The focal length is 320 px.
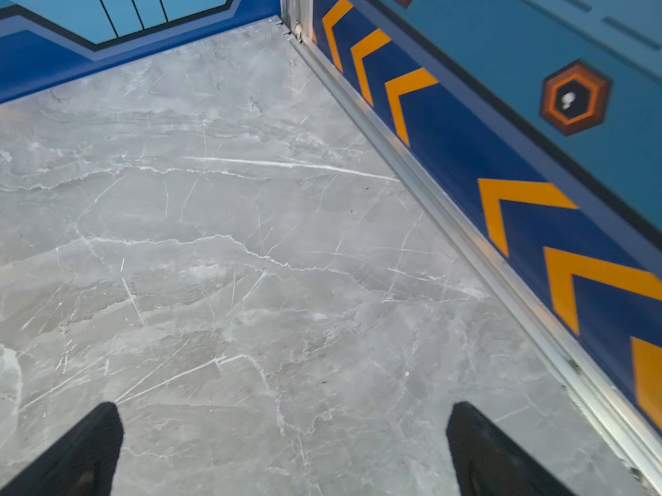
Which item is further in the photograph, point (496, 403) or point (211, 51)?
point (211, 51)

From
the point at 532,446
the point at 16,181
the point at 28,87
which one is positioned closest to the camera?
the point at 532,446

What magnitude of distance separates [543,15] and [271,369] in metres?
0.31

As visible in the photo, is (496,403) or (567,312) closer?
(496,403)

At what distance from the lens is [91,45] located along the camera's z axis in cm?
39.8

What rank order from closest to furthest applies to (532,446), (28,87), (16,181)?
(532,446) < (16,181) < (28,87)

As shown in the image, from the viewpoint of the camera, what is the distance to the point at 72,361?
23.5 cm

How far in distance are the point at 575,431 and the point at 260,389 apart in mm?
218

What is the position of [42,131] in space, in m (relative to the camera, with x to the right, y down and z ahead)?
(-0.349, -0.132, 0.342)

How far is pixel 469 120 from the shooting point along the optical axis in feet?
1.08

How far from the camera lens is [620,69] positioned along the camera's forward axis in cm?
22.1

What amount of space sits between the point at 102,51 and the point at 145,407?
0.46m

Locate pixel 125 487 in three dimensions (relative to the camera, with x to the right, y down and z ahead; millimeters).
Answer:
(-138, 150, 204)

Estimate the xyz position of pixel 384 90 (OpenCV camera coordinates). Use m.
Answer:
(0.064, -0.188, 0.415)

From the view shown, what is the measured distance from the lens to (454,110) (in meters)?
0.34

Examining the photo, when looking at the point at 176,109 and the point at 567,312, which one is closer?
the point at 567,312

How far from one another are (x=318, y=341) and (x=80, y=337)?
195 millimetres

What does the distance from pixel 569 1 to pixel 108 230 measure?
1.310 ft

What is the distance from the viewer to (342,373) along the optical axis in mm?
250

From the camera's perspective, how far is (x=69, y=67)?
1.315 ft

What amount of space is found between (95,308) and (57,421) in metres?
0.08

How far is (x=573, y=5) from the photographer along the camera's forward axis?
0.745ft

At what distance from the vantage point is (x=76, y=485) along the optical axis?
69mm
